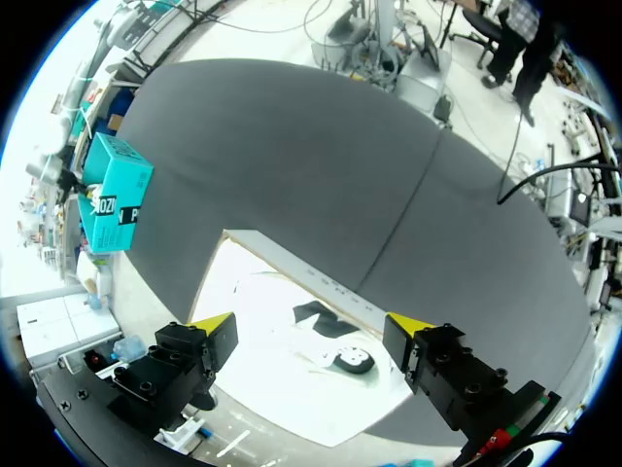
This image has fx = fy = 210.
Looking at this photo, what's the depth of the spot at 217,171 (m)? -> Approx. 0.392 m.
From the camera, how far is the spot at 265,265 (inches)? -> Approx. 10.3 in.
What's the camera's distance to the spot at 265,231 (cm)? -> Approx. 36.9 cm.
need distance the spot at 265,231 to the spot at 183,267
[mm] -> Approx. 242 mm.
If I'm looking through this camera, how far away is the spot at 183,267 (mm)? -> Approx. 418 mm.
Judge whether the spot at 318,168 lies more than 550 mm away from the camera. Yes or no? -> No.
